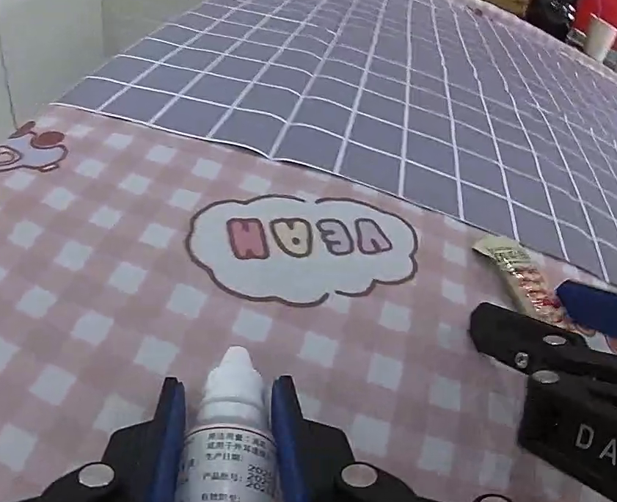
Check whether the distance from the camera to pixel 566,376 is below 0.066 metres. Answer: Nope.
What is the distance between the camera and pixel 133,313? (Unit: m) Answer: 0.14 metres.
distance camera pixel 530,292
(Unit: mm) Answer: 186 millimetres.
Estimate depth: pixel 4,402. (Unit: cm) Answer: 11 centimetres.
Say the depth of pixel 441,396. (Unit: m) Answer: 0.15 metres.
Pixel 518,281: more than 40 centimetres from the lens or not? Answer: Nope.
